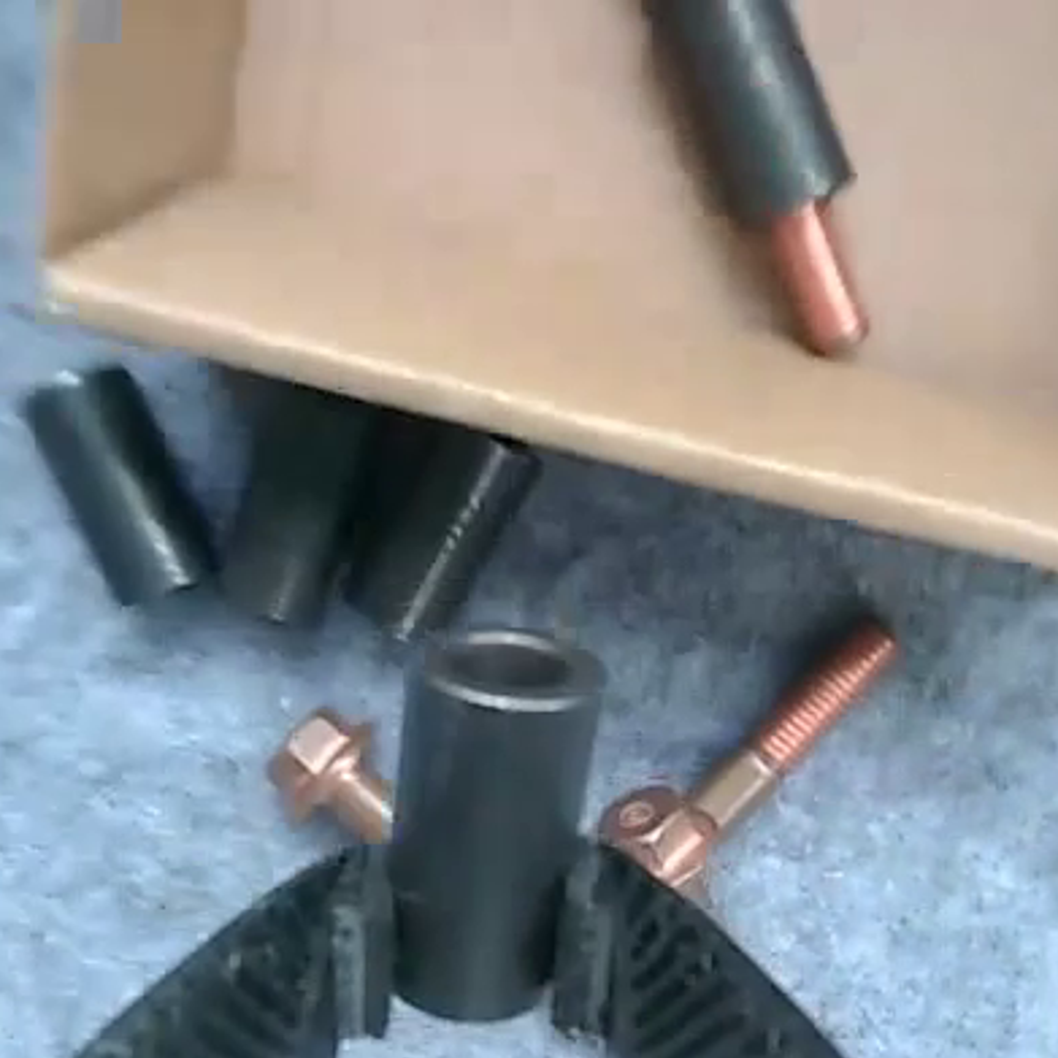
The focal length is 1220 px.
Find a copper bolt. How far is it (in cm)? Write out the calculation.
Position in the image: (810, 258)
Edge pixels: (792, 210), (842, 356)
Span in pixels = √((842 - 792)² + (356 - 210)²) = 154 px
Physical span ≈ 2.1 cm
Distance from the camera = focal length × physical span / span in pixels = 1220 × 2.1 / 154 = 16.6 cm
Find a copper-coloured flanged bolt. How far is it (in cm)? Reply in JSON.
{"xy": [323, 769], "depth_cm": 19.6}
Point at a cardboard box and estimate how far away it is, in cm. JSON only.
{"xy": [423, 204], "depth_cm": 18.4}
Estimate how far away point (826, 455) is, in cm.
14.3
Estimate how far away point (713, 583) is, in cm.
19.5
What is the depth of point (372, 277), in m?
0.162
